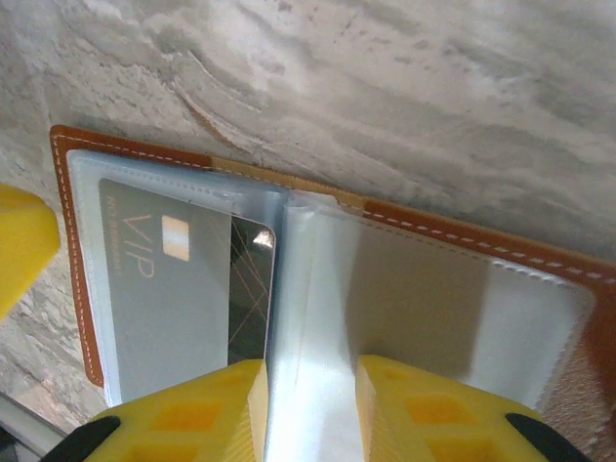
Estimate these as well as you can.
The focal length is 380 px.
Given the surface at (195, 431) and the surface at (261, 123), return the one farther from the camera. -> surface at (261, 123)
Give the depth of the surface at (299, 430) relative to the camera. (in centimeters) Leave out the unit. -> 11.0
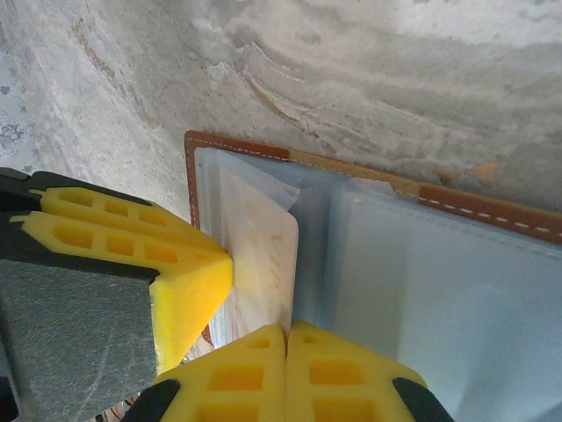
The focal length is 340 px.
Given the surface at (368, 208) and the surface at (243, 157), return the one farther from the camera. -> surface at (243, 157)
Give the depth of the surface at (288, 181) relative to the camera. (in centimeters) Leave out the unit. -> 9.3
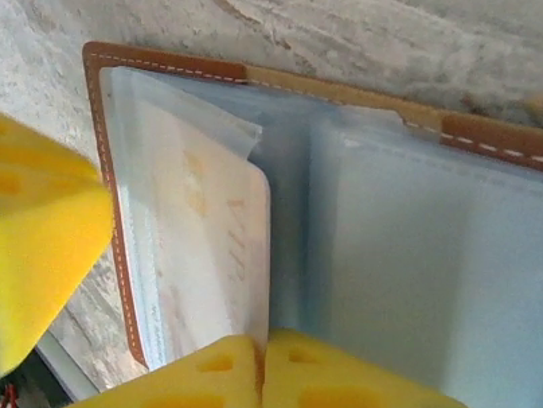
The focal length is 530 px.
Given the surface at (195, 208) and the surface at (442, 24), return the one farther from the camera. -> surface at (195, 208)
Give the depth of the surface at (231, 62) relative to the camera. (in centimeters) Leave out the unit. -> 10.4
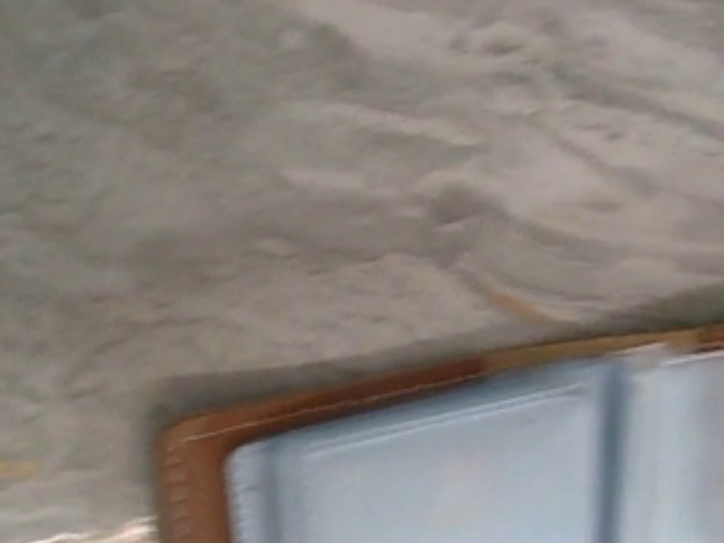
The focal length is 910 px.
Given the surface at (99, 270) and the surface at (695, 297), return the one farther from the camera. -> surface at (695, 297)
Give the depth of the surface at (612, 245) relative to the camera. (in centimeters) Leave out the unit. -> 16.5
